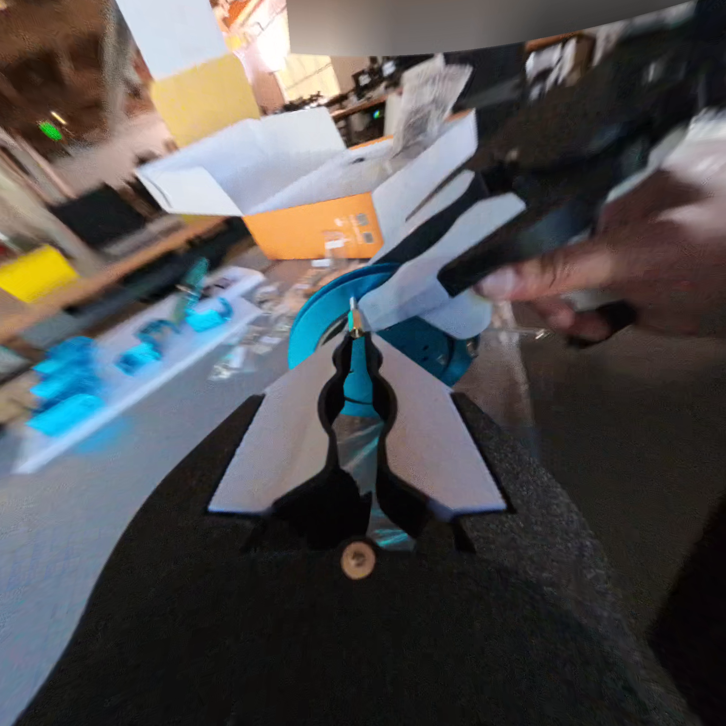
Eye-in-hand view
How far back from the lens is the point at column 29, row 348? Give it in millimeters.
approx. 1909 mm
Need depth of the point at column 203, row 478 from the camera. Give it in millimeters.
approx. 69 mm
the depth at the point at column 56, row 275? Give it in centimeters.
approx. 113.5 cm
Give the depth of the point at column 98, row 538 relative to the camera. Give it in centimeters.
approx. 24.4 cm
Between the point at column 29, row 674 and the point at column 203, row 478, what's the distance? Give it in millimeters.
approx. 261 mm
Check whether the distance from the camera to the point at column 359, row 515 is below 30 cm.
yes
